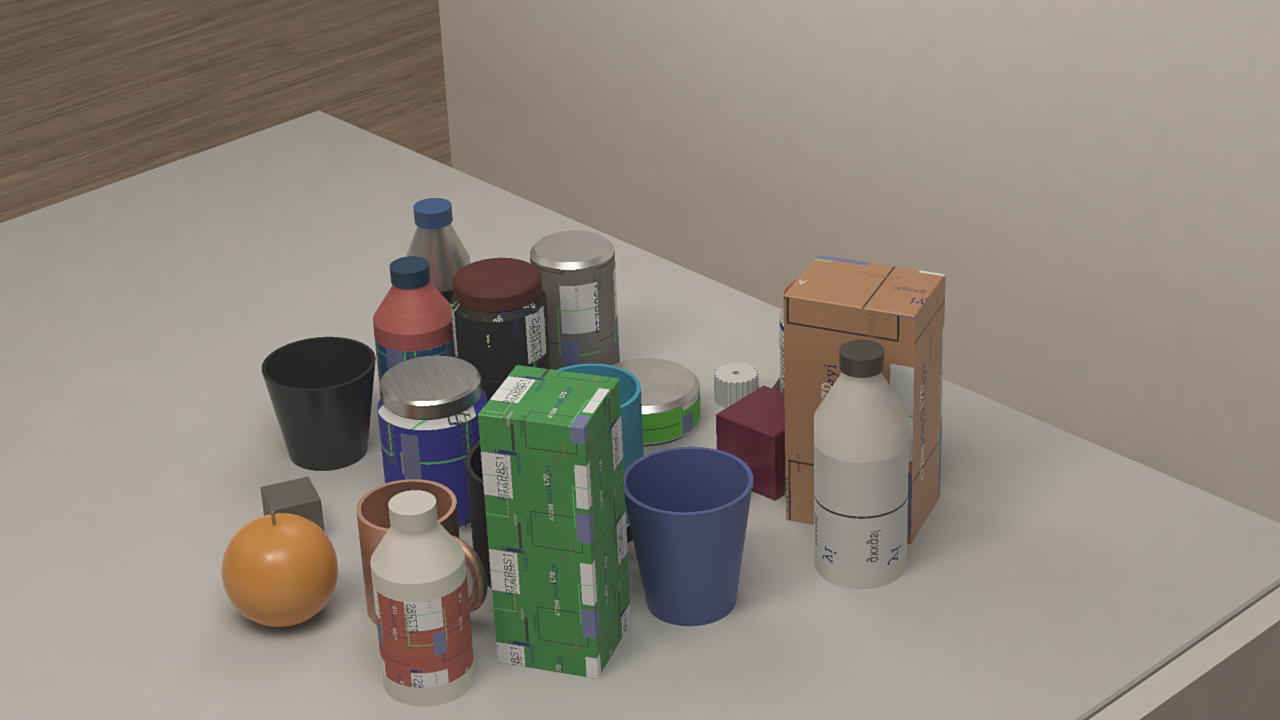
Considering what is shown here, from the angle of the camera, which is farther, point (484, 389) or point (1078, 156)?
point (1078, 156)

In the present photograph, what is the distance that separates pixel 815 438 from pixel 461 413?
25.6cm

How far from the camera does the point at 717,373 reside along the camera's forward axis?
75.08 inches

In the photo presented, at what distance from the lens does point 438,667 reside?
5.125ft

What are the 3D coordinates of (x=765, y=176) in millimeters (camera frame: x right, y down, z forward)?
(117, -171, 2272)

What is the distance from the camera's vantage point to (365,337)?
2035 mm

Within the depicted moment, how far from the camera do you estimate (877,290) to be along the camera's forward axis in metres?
1.672

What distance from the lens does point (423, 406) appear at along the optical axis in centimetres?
170.8

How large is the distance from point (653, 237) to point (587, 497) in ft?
3.044

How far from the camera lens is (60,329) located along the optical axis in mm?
2069

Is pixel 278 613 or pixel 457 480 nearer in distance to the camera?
pixel 278 613

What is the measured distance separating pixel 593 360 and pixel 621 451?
1.081 ft

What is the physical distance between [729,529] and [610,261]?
13.54 inches

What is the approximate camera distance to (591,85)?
7.934 feet

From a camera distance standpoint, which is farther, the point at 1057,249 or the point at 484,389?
the point at 1057,249

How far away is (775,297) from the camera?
2.323 metres

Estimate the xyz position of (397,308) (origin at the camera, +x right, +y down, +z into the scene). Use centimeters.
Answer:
(-18.2, -3.9, 182.6)
